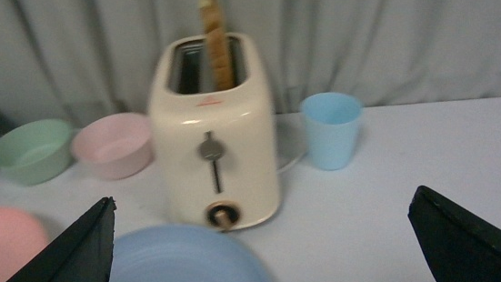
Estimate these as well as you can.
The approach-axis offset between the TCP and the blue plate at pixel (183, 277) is 16.2 centimetres.
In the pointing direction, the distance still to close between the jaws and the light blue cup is 34.7 centimetres.
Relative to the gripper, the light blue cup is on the right.
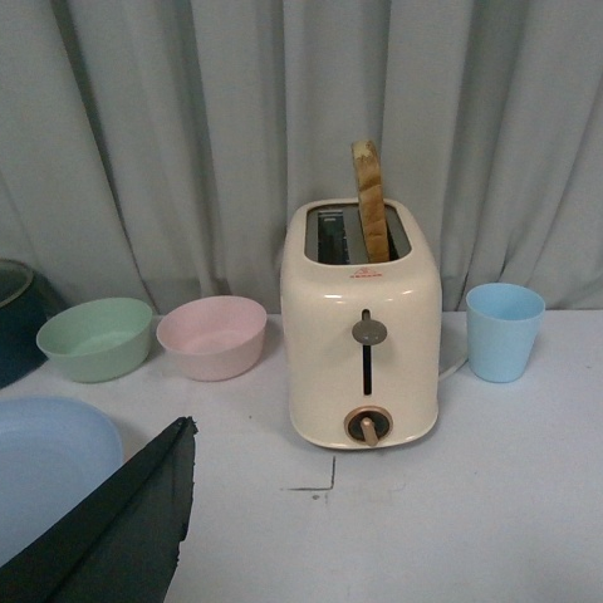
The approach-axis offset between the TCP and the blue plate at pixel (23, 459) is 22.8 centimetres.
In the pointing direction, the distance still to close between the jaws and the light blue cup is 37.0 centimetres.
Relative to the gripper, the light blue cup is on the right.
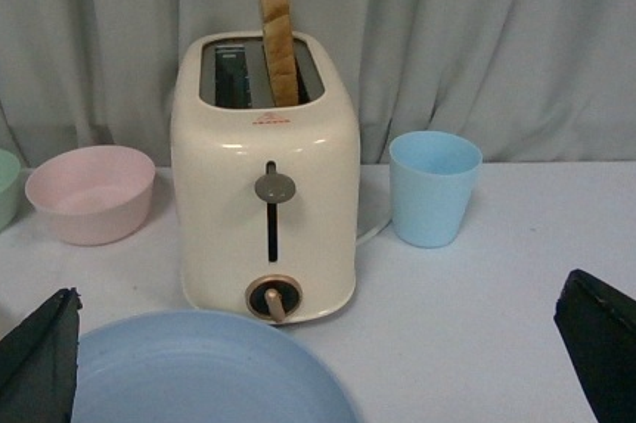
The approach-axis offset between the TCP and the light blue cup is 32.8 centimetres.
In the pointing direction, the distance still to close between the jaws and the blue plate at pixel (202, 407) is 16.9 centimetres.
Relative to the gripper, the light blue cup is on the right.
